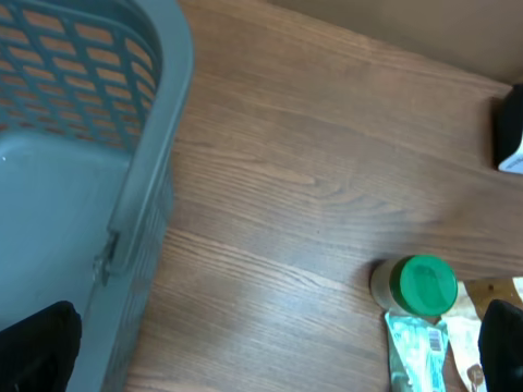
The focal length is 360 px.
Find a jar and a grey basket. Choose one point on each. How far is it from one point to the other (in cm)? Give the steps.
Jar: at (413, 281), depth ~ 37.5 cm
Grey basket: at (55, 77), depth ~ 30.2 cm
Gap across the image ~ 38.9 cm
Depth gap = 37.5 - 30.2 = 7.3 cm
Straight-line distance = sqrt(gap across the image**2 + depth gap**2) = sqrt(38.9**2 + 7.3**2) = 39.6 cm
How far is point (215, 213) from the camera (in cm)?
45.6
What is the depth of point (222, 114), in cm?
49.3
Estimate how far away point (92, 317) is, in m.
0.17
